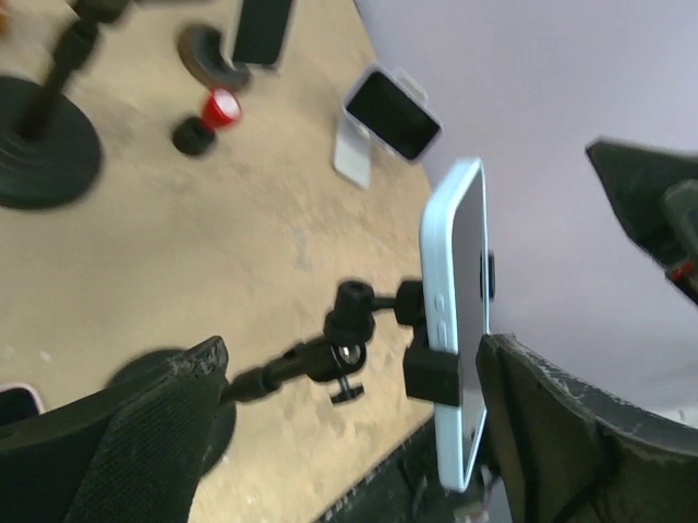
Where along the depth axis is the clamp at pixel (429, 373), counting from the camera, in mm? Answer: 182 millimetres
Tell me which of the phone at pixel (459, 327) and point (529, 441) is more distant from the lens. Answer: the phone at pixel (459, 327)
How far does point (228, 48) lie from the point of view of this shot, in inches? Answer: 19 inches
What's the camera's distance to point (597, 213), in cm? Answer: 71 centimetres
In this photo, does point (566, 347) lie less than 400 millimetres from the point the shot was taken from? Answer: no
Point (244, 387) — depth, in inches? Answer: 12 inches
